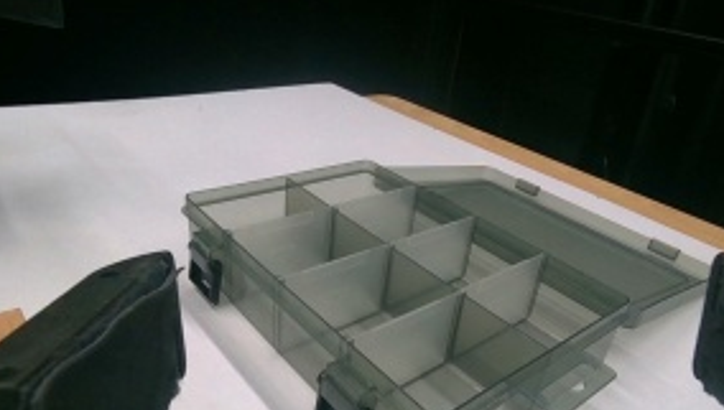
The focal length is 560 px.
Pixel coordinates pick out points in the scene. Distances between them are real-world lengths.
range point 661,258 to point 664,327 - 7.3 centimeters
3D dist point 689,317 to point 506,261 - 11.7 centimeters
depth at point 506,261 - 29.9 centimeters
